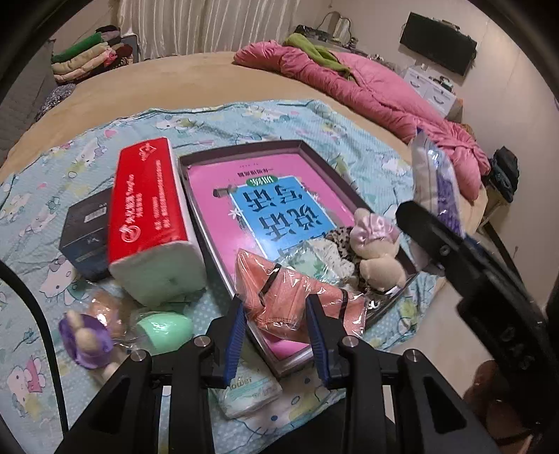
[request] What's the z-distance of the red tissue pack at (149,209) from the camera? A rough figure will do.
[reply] 16 cm
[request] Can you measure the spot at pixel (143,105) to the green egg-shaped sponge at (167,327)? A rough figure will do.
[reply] 61 cm
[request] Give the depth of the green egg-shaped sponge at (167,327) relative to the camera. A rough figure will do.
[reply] 15 cm
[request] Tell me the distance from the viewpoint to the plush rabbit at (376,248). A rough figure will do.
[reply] 22 cm
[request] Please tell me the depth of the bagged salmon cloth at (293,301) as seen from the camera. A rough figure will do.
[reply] 12 cm
